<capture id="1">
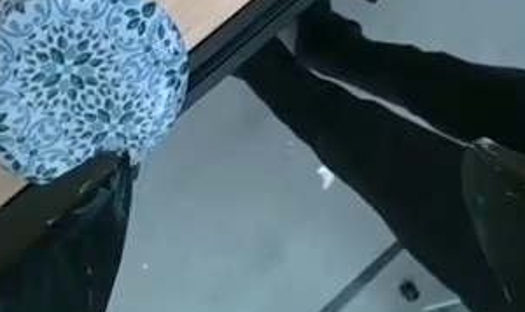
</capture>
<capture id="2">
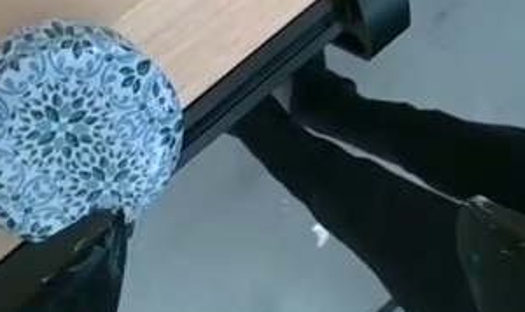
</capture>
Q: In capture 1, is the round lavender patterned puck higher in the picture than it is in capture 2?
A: Yes.
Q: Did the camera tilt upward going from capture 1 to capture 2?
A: Yes.
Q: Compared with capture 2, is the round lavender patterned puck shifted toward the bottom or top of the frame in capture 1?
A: Top.
